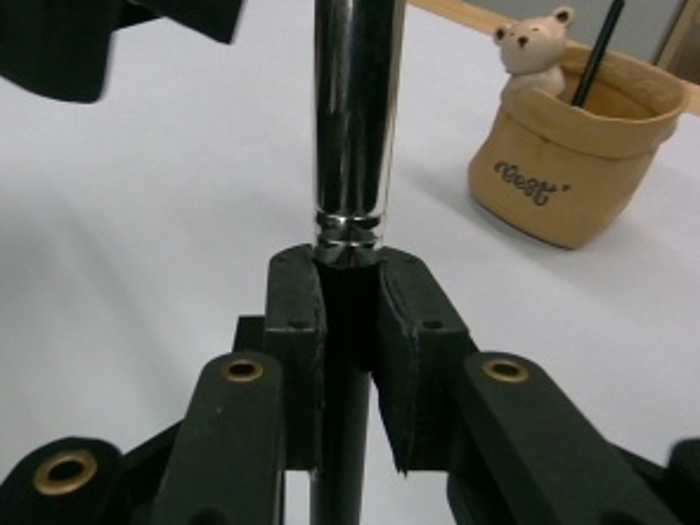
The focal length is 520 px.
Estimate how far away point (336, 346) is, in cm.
8.5
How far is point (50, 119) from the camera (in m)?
0.38
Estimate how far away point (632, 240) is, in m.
0.28
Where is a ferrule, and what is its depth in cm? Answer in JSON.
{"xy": [360, 105], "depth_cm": 6.9}
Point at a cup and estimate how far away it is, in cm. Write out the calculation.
Location: (571, 171)
Opposite edges: (502, 92), (640, 182)
Apparent size = sqrt((640 - 502)^2 + (182 - 92)^2) = 165 px
True size: about 7.8 cm
Distance from the camera = focal length * true size / apparent size = 520 * 7.8 / 165 = 24.6 cm
